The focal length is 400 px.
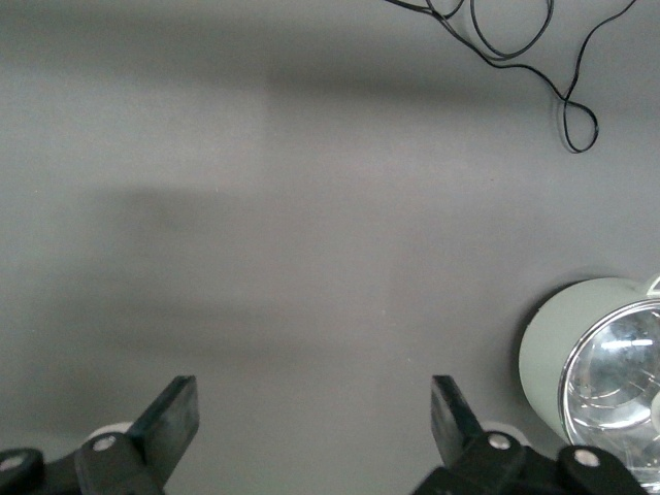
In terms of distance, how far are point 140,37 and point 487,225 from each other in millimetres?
569

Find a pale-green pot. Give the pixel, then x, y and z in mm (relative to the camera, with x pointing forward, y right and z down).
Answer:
(557, 345), at (500, 284, 123)

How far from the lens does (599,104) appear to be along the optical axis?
1.838ft

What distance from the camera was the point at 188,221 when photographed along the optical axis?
592 mm

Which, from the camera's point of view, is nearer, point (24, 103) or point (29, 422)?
point (24, 103)

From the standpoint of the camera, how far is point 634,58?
21.76 inches

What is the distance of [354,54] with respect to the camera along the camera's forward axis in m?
0.56

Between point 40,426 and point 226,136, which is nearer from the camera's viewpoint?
point 226,136

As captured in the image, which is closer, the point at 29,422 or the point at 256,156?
the point at 256,156

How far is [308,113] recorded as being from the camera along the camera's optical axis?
0.57m

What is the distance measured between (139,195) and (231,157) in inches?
5.89

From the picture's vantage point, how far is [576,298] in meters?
0.53

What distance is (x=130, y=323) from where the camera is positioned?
61.1 cm

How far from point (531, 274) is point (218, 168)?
48.8cm

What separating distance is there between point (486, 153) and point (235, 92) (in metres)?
0.37

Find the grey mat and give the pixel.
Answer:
(310, 206)

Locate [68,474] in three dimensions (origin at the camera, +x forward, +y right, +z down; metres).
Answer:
(0.101, -0.067, 0.058)

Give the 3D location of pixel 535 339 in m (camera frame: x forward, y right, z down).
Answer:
(0.548, 0.280, 0.125)

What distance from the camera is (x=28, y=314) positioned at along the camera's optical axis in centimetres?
61.3
